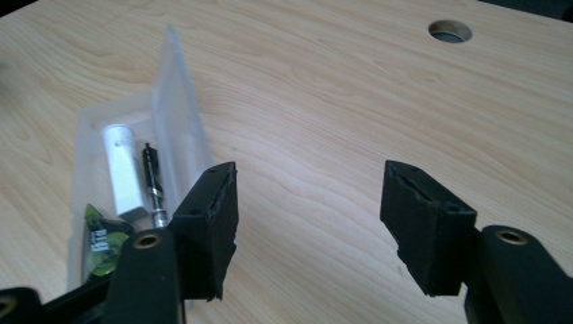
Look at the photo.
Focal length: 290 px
**quick check: pixel [346, 85] or pixel [469, 213] closer to cam?
[A] pixel [469, 213]
[B] pixel [346, 85]**
A

**Checking: how far is pixel [329, 173] from my camera right now?
[A] 15.2 inches
[B] 9.8 inches**
B

**How far away does pixel [266, 139] sit from the point where this was shot?
[A] 10.7 inches
[B] 17.8 inches**
A

**In terms of distance to the camera, which is greater: pixel [325, 274] or pixel [542, 168]?
[A] pixel [325, 274]
[B] pixel [542, 168]**
B

**How far into the scene is pixel [406, 288], counting from the camera?
[A] 7.7 inches
[B] 4.4 inches**
A

